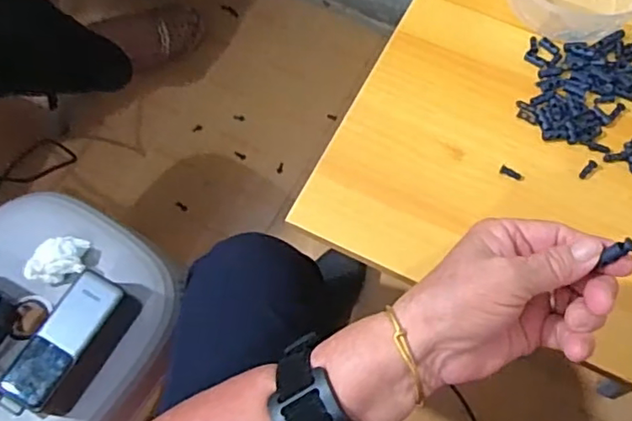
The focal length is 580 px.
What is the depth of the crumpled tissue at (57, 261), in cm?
61.9
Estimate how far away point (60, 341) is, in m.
0.54
